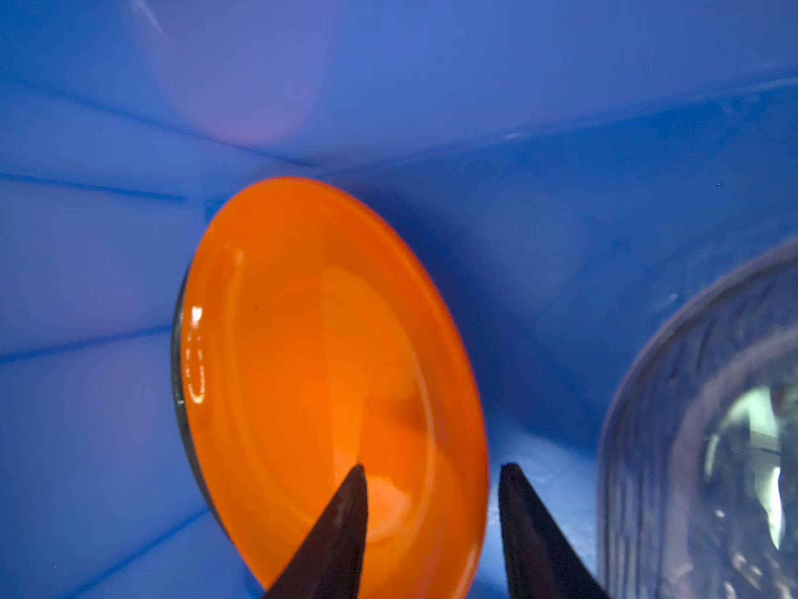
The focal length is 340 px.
1. If someone blew on the blue plastic bin at (586, 152) from the side facing the middle of the photo, which way would it drift in the image, left or right?
Right
2. A vertical line starts at the photo's centre and slides sideways. To reach a side edge without ever crossing the blue plastic bin at (586, 152), which way should it slide, right or left?
Left
